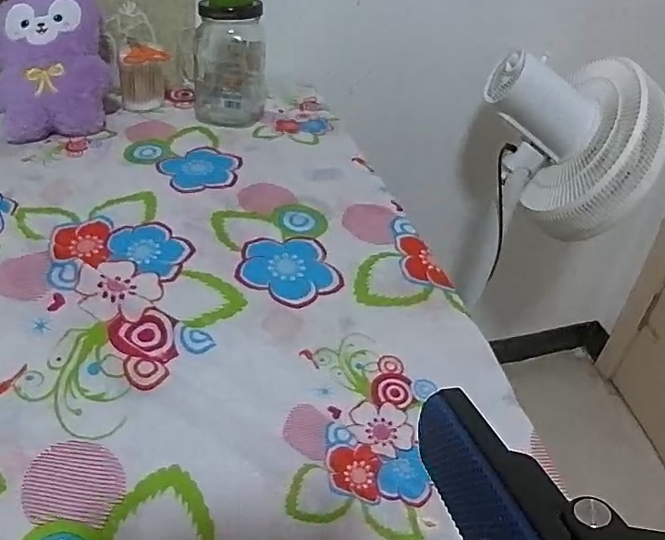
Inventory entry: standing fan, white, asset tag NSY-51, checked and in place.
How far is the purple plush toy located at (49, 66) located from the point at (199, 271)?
Somewhere around 32.3 cm.
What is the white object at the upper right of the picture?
An electric fan
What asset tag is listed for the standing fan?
NSY-51
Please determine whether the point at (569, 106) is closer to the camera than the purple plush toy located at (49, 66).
no
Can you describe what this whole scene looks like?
A table covered with a white cloth printed with colorful flowers stands near a plain light wall, with a purple stuffed toy, a container of thin sticks and a glass jar at its far end. A white fan stands on the floor beside the table, and part of a black and blue gripper shows at the lower right.
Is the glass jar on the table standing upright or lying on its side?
Standing upright
